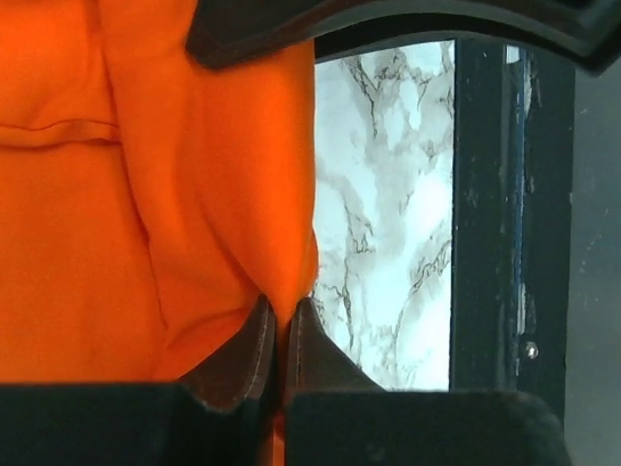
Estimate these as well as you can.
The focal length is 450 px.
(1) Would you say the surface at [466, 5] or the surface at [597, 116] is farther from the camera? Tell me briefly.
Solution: The surface at [597, 116].
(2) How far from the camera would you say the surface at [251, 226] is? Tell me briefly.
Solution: About 137 mm.
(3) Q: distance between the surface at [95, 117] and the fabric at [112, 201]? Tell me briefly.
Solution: Around 30 mm.
